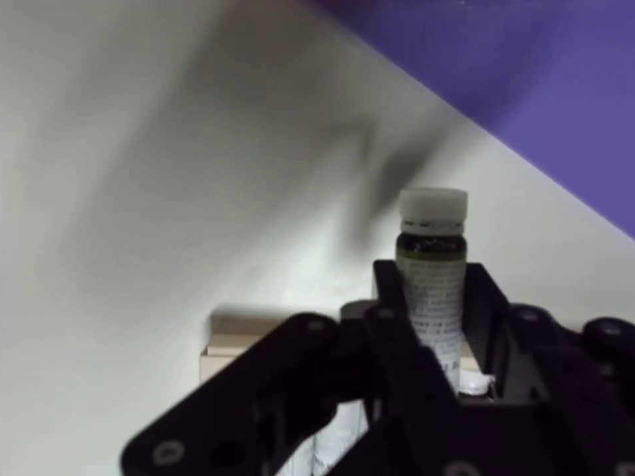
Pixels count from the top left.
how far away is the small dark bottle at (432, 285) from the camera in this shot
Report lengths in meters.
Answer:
about 0.154 meters
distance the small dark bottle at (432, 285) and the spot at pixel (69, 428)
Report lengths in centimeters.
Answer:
about 22.7 centimeters
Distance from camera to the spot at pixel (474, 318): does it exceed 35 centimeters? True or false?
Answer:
false
